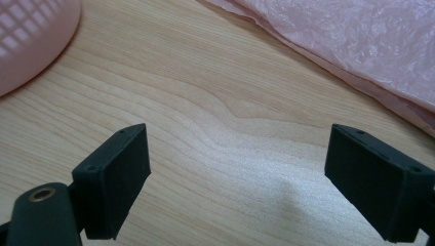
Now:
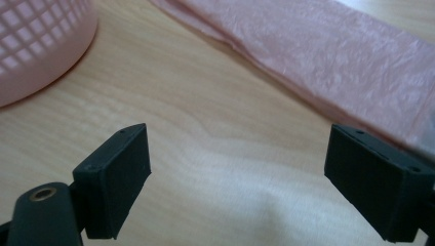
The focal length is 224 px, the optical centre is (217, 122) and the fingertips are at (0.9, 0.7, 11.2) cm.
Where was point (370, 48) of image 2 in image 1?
[413, 15]
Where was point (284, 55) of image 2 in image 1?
[312, 28]
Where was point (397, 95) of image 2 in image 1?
out of view
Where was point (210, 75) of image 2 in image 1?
[233, 53]
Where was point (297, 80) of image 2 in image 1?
[326, 54]
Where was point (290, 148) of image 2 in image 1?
[319, 127]
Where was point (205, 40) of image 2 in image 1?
[226, 17]
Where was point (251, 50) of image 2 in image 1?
[276, 25]
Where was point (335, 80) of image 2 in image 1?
[371, 52]
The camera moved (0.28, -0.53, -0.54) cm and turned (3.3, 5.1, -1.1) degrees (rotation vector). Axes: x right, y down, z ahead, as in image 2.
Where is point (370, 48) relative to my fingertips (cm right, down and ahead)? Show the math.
Same point in image 1: (413, 15)
Lens distortion: small
Without the rotation = (413, 15) rotated by (-3.3, -5.1, 1.1) degrees = (378, 40)
Shift in x = 378 - 370 = 8 px, too small to triangulate
Estimated depth ≈ 20.5 cm
Right of the camera ≈ 14.3 cm
Down from the camera ≈ -6.9 cm
From the fingertips = (right, down, depth) - fingertips = (14.3, -6.9, 20.5) - (0.9, 0.7, 11.2) = (13.4, -7.6, 9.3) cm
Between the fingers? no
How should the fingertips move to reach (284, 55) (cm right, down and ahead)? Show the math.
Same point in image 1: (312, 28)
Lens distortion: small
Without the rotation = (312, 28) rotated by (-3.3, -5.1, 1.1) degrees = (289, 47)
Shift in y = 47 - 55 = -8 px, too small to triangulate
Estimated depth ≈ 19.8 cm
Right of the camera = (x - centre x) * depth / focal length = (284 - 217) * 19.8 / 224 = 5.9 cm
Down from the camera = (y - centre y) * depth / focal length = (55 - 122) * 19.8 / 224 = -5.9 cm
From the fingertips = (right, down, depth) - fingertips = (5.9, -5.9, 19.8) - (0.9, 0.7, 11.2) = (5.0, -6.6, 8.6) cm
Between the fingers? no
